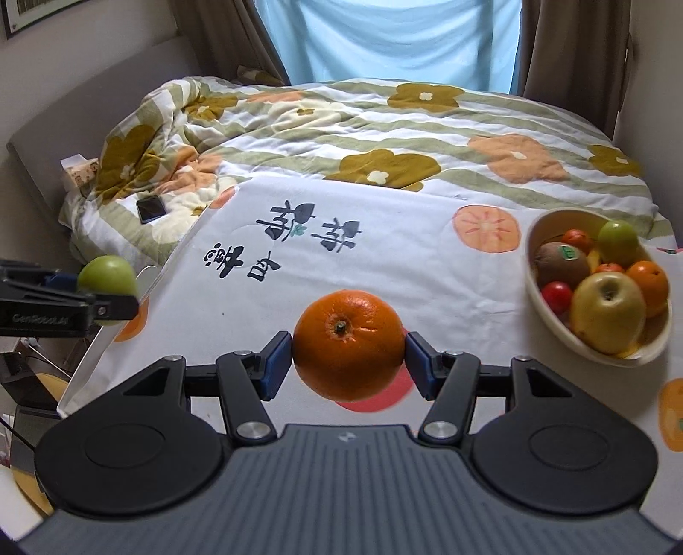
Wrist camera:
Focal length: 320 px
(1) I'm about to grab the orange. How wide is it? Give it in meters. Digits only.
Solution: 0.046
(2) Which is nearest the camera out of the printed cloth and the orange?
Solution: orange
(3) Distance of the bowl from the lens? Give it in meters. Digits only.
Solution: 0.202
